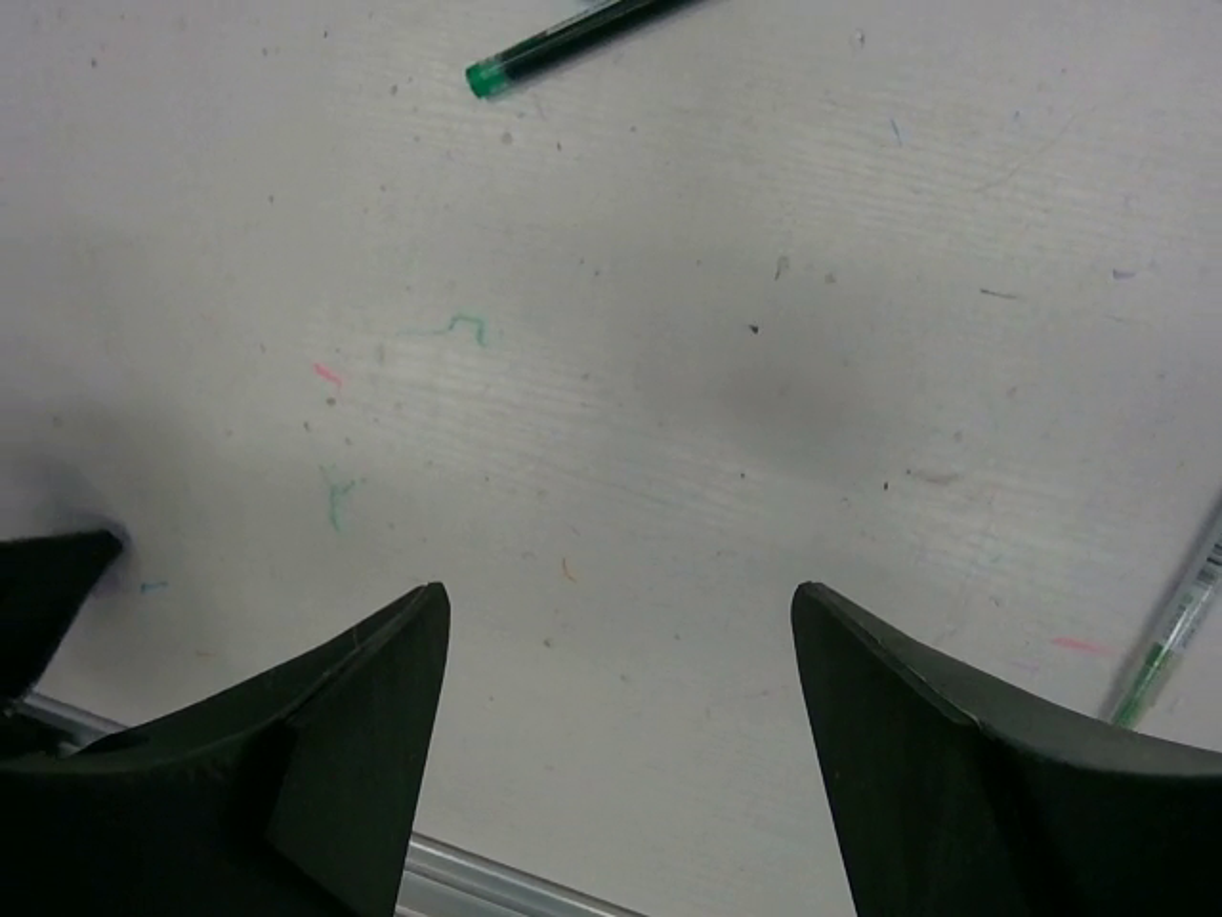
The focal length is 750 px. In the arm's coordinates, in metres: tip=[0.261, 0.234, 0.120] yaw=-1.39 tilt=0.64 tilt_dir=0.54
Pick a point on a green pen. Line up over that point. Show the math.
Green pen: at (1177, 621)
Spot straight below the gripper: (705, 434)
Offset right in the picture ≈ 0.150 m
Offset up in the picture ≈ -0.050 m
Picture right, in the arm's axes = (cos(yaw), sin(yaw)) = (cos(-1.39), sin(-1.39)) = (0.180, -0.984)
Picture up, in the arm's axes = (-sin(yaw), cos(yaw)) = (0.984, 0.180)
Move = offset right · picture right + offset up · picture up = 0.150 · (0.180, -0.984) + (-0.050) · (0.984, 0.180) = (-0.022, -0.157) m
Goal = tip + move = (0.261, 0.234) + (-0.022, -0.157) = (0.239, 0.077) m
Length of the move = √((-0.022)² + (-0.157)²) = 0.159 m
Lined up before the move (within 0.02 m)? 0.159 ≥ 0.02, so no
